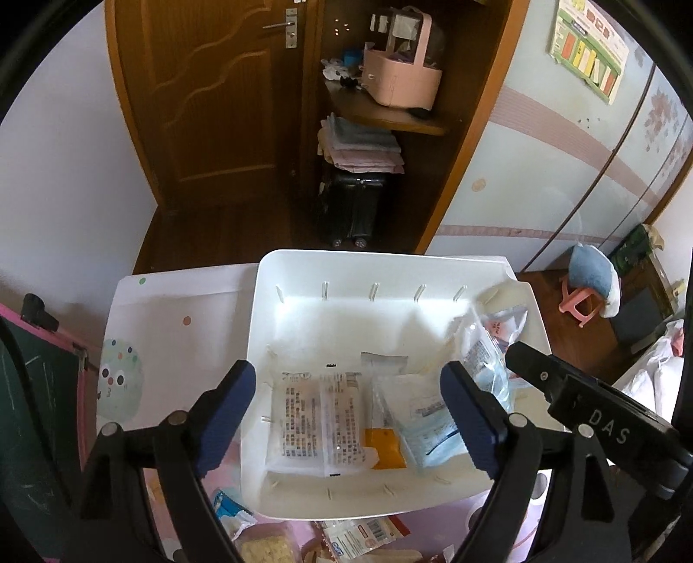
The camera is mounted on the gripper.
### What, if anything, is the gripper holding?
Nothing, as far as can be seen

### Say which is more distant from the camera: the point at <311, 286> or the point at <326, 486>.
the point at <311, 286>

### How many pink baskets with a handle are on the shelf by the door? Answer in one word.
One

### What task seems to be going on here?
Sorting packets using a white bin

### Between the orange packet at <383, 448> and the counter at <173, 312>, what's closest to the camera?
the orange packet

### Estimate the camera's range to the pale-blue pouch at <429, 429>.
roughly 0.222 m

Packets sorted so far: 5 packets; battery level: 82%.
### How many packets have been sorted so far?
5 packets have been sorted so far.

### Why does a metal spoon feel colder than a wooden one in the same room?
Metal carries heat away from your hand faster than wood does.

